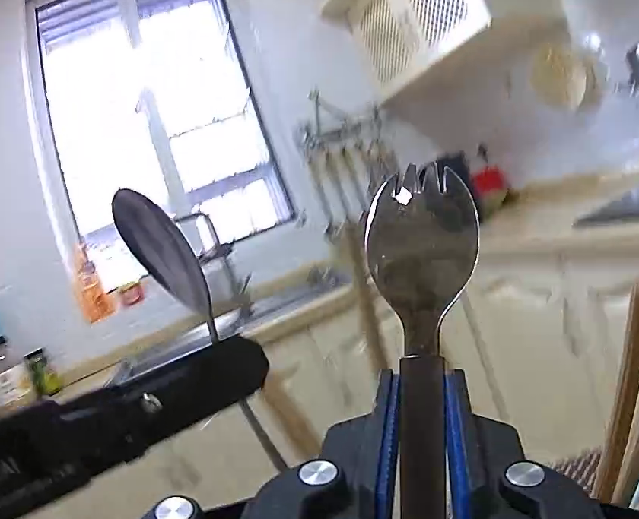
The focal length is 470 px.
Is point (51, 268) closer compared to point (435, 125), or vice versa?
point (51, 268)

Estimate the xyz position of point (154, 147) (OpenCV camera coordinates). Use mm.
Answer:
(-634, -412, 1654)

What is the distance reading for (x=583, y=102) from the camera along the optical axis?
47.07 inches

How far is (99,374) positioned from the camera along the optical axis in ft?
4.629

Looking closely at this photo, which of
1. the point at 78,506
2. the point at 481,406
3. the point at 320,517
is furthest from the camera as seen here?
the point at 481,406

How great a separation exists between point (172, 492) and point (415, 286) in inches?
43.06

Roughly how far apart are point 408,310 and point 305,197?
1.639 meters

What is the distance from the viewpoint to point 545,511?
0.059m

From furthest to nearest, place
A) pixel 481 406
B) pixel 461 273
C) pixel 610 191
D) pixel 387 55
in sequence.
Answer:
pixel 387 55 > pixel 481 406 > pixel 610 191 > pixel 461 273

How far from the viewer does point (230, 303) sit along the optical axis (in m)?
1.575

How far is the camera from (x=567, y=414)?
38.03 inches

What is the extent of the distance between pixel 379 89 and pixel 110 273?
1.223 metres

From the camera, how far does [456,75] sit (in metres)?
1.565

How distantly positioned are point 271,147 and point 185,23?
687 mm

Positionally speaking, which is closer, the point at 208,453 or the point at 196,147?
the point at 208,453

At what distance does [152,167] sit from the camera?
5.517 ft

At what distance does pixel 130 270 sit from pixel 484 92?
1.465 meters

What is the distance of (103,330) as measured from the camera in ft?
4.918

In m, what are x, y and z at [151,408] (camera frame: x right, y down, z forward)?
(-0.045, 0.037, 0.111)

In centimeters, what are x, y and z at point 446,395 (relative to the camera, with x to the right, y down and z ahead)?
(3.0, 3.3, 10.6)

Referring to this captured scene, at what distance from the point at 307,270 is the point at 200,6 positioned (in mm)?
1210

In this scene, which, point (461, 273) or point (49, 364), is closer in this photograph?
point (461, 273)

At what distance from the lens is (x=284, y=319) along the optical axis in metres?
1.091
